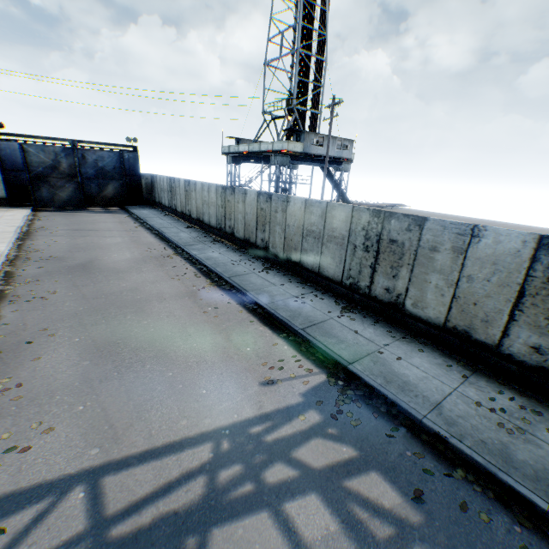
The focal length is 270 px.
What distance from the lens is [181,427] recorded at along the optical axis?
506cm

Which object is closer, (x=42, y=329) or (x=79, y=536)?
(x=79, y=536)

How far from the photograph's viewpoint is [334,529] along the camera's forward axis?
374cm

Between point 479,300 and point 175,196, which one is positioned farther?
point 175,196

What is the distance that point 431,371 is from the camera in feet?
22.0

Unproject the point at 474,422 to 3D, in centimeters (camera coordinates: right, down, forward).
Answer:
(390, 288, 534)

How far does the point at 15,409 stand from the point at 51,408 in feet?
2.06

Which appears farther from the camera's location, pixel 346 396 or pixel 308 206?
pixel 308 206

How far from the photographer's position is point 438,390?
6102 mm

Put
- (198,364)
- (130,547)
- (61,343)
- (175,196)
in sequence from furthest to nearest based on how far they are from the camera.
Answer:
1. (175,196)
2. (61,343)
3. (198,364)
4. (130,547)

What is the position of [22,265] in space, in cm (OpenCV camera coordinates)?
(-1110, -40, 1210)

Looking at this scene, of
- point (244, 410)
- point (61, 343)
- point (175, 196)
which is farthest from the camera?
point (175, 196)

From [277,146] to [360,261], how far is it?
64.6 feet

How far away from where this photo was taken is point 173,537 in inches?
140

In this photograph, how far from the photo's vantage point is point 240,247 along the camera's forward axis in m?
16.2

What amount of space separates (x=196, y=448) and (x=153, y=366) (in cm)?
252

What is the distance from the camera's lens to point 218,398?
5758 mm

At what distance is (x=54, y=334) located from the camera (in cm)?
747

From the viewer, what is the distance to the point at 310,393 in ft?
19.9

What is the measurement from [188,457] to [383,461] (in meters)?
3.31

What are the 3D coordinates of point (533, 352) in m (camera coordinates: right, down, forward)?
(5.79, 1.73, 6.12)

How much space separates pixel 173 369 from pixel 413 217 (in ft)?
24.8

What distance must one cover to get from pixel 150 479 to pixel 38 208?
31.0 m
